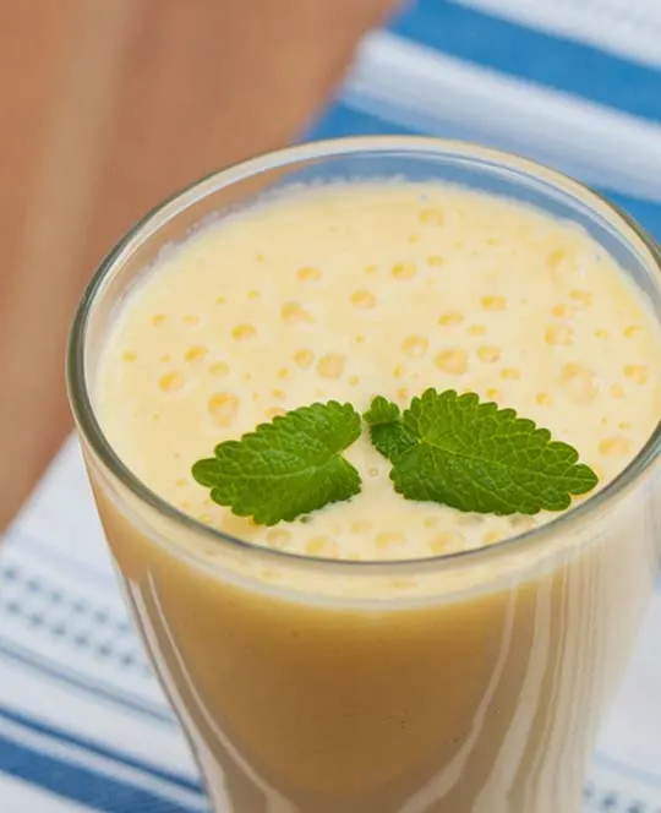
Operator: Depth reading at the mint sprig seen at (475, 456) in inches? Reply in plain English.
Robot: Relative to the camera, the mint sprig seen at (475, 456) sits at a depth of 13 inches.
Operator: Distance between the mint sprig seen at (475, 456) and the spot at (203, 353) please
Give it in inches. Reply in plain English.
Robot: Between the mint sprig seen at (475, 456) and the spot at (203, 353), the distance is 2 inches.
Operator: Tell me the distance from the viewpoint to the spot at (410, 323). Give it in inches. Reply in plain English.
Robot: From the viewpoint of this photo, the spot at (410, 323) is 14 inches away.
Operator: What is the Euclidean distance between the spot at (273, 358) and the spot at (436, 354) in inches? Reply in plain English.
Robot: The segment joining the spot at (273, 358) and the spot at (436, 354) has a length of 1 inch.
